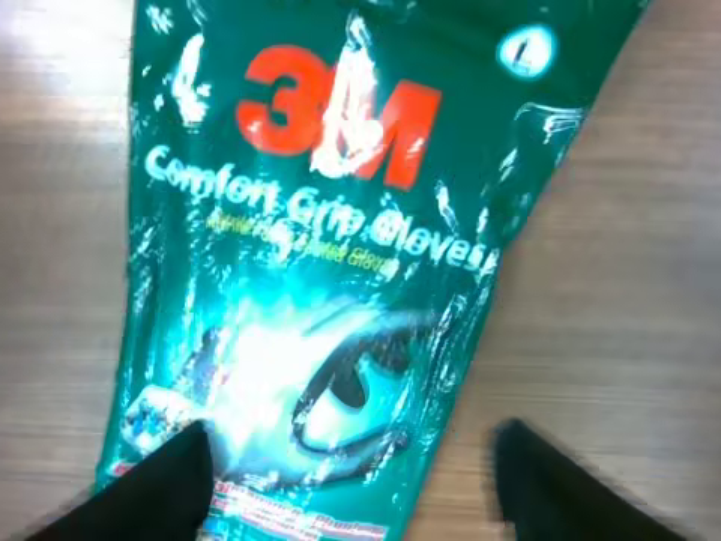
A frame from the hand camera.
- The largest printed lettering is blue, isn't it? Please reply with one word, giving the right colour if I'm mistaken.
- Red
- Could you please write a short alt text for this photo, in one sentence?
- A shiny green packet of 3M Comfort Grip Gloves lies on a wood-grain surface.
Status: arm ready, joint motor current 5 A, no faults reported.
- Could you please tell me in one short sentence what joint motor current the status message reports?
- The joint motor current is 5 A.
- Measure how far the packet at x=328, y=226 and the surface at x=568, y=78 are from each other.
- Roughly 86 millimeters.
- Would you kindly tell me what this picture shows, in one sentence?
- The picture shows a glossy green plastic packet of 3M gloves on a brownish wood-grain surface, with two blurry dark gripper tips at the bottom.
